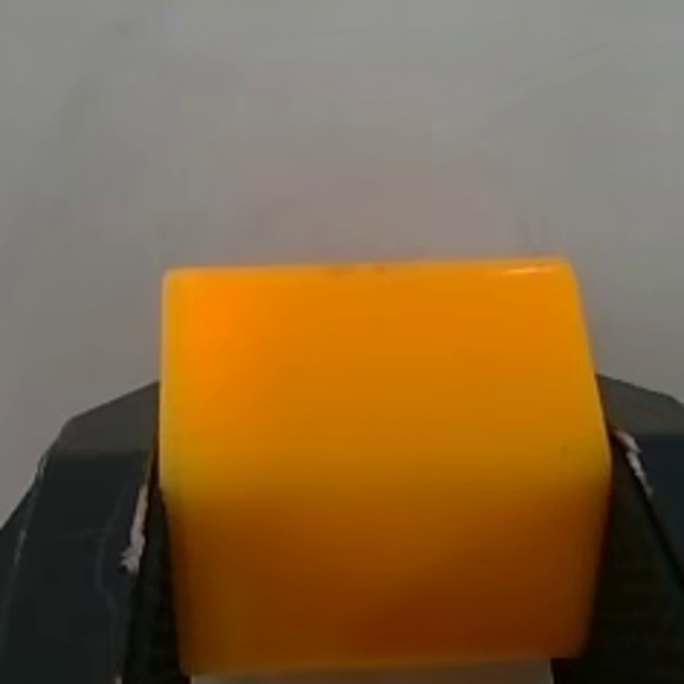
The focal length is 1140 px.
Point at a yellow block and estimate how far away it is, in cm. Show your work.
Pixel: (384, 470)
Opposite edges: (160, 473), (606, 457)
Apparent size = sqrt((606 - 160)**2 + (473 - 457)**2) = 446 px
True size ~ 3.0 cm
Depth = focal length * true size / apparent size = 1140 * 3.0 / 446 = 7.7 cm
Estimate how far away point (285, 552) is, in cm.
7.5
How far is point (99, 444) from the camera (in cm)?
7.8
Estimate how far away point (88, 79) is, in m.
0.121
